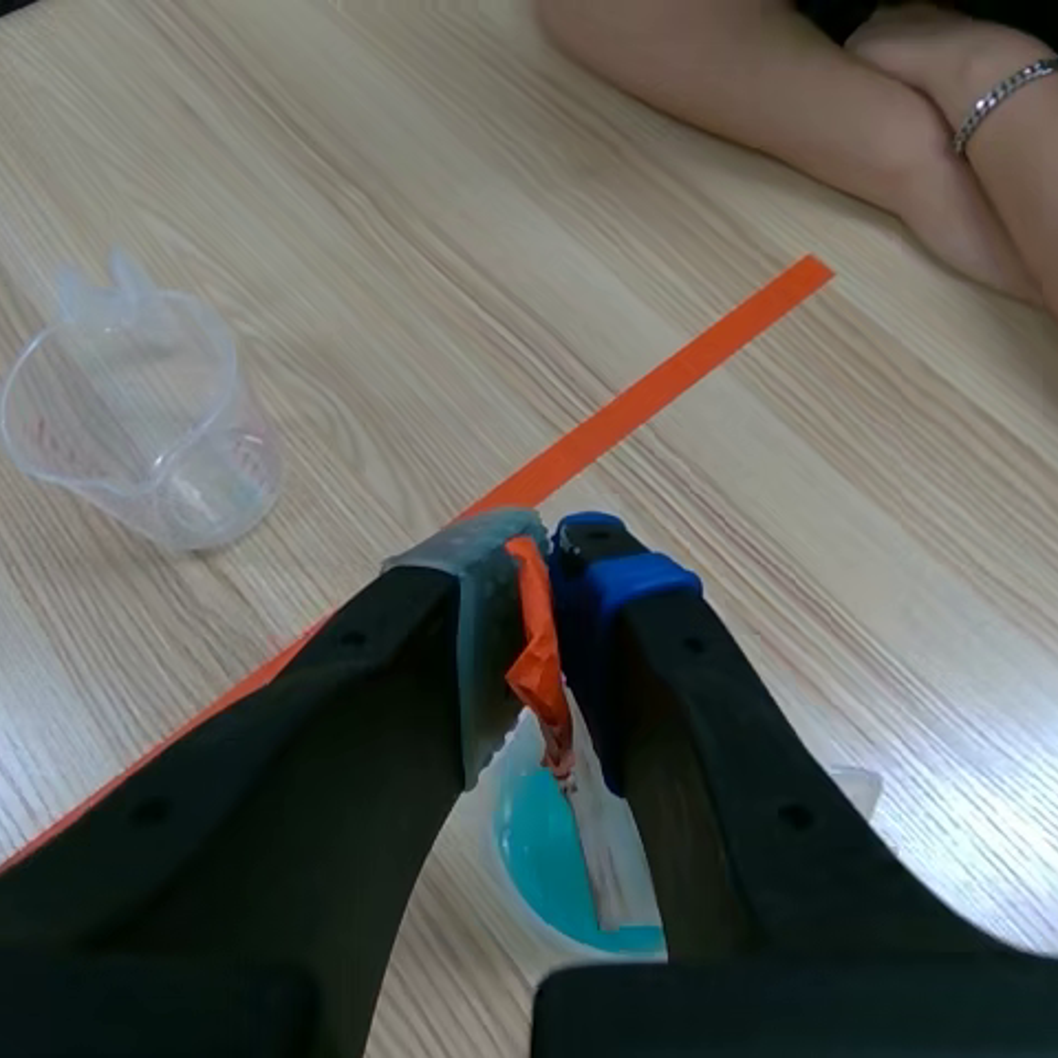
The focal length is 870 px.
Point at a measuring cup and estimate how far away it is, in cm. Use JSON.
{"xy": [126, 408], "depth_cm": 40.1}
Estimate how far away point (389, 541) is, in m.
0.404
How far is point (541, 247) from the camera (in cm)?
47.4
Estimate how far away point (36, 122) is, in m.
0.524
